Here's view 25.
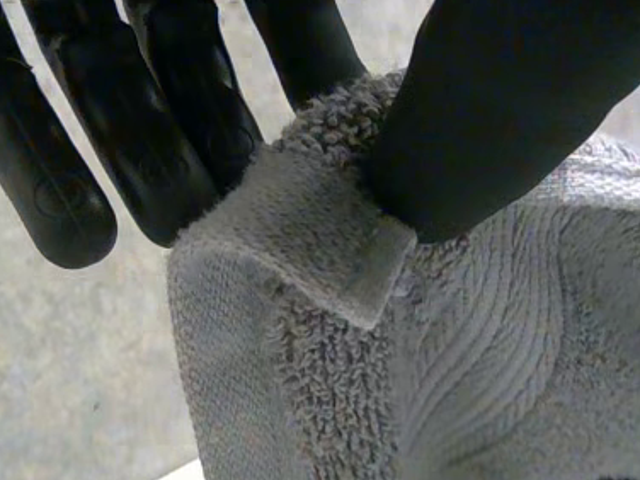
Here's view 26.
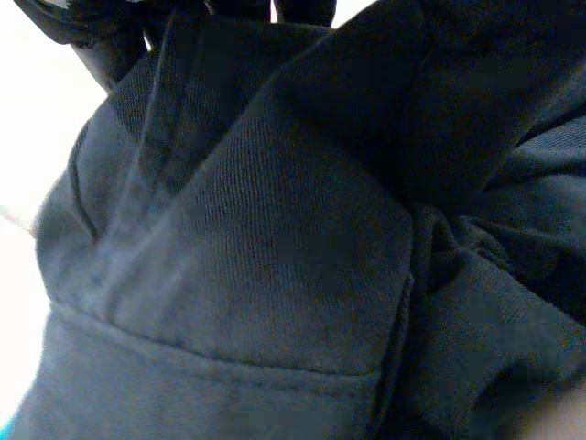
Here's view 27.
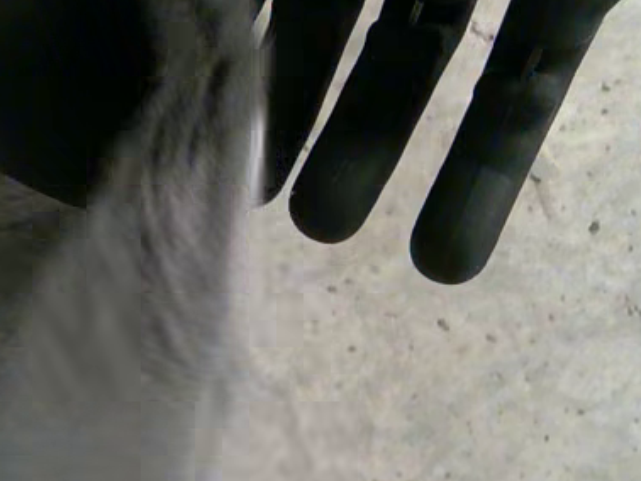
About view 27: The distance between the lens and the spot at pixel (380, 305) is 56.0cm.
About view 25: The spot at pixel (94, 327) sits 64.2cm from the camera.
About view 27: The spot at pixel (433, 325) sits 56.3cm from the camera.
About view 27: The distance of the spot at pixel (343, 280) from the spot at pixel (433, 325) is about 8.3cm.
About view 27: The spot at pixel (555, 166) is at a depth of 58.8cm.
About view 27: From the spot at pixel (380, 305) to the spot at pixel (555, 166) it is 18.9cm.
